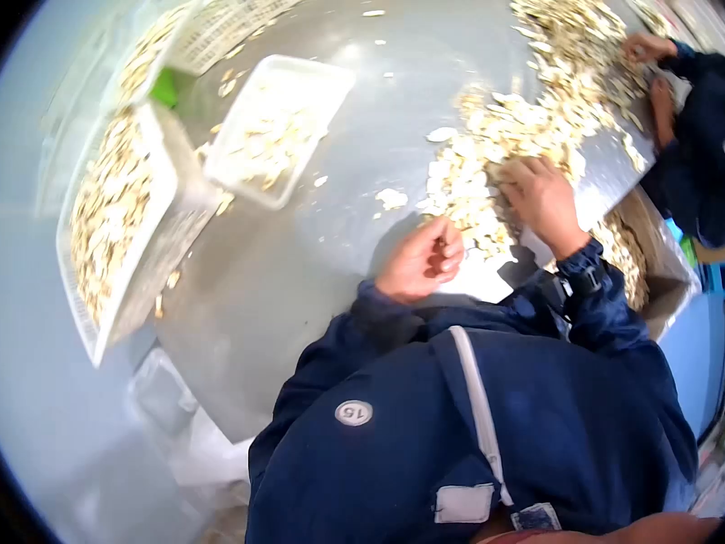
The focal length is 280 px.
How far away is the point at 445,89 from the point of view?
14.65 inches

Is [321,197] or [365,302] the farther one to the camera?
[321,197]

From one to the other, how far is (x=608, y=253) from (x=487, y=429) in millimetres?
702

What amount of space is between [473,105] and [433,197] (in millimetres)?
177

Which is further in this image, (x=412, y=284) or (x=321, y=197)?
(x=321, y=197)

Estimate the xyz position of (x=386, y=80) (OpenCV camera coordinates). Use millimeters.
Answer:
(36, -320, 387)

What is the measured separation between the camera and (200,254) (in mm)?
483

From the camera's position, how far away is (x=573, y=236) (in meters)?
0.272

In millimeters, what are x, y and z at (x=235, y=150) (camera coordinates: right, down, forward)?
(-241, -223, 447)

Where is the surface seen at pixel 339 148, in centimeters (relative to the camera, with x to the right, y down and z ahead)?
(-3.9, -19.6, 41.4)

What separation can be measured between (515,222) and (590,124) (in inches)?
10.20

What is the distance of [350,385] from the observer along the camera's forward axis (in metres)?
0.258

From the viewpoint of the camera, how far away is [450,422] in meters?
0.176

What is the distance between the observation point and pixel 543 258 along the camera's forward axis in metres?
0.370

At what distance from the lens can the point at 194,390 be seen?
1.735 ft

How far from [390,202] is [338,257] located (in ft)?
0.383

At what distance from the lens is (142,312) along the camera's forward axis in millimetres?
487

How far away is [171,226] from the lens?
1.207 feet

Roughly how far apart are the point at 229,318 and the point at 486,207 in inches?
18.95

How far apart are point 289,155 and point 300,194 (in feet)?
0.228
